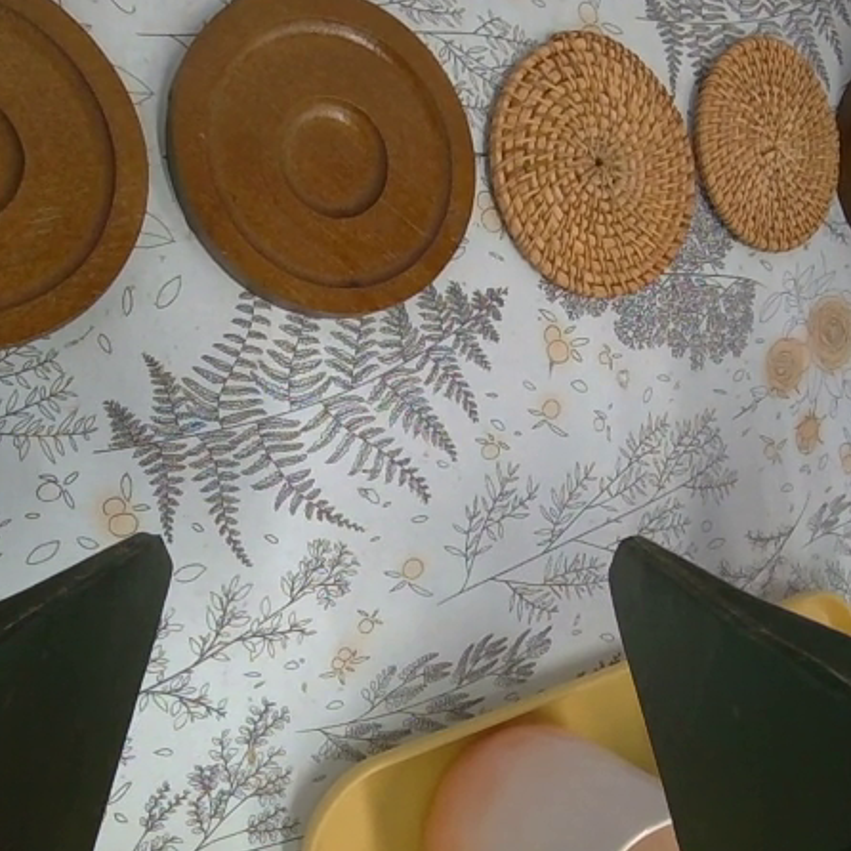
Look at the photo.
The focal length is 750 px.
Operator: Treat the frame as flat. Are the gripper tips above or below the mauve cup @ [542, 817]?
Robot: above
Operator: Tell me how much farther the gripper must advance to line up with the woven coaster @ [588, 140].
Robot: about 21.1 centimetres
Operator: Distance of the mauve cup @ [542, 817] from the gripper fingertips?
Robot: about 14.1 centimetres
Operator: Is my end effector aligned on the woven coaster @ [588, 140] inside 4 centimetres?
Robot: no
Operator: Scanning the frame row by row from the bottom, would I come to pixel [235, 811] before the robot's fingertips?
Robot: yes
